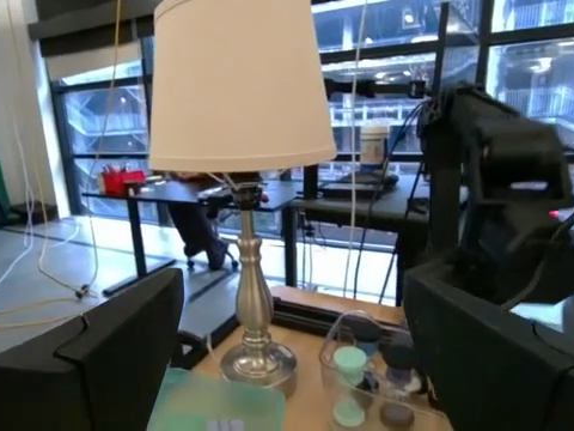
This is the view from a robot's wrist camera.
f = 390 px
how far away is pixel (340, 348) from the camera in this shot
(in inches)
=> About 21.4 in.
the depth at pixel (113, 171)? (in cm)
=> About 256.3 cm.
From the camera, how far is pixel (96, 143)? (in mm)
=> About 4426 mm.
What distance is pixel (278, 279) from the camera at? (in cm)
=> About 281.4 cm.
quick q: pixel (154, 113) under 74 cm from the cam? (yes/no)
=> Yes.
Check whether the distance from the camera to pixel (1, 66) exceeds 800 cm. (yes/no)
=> No.
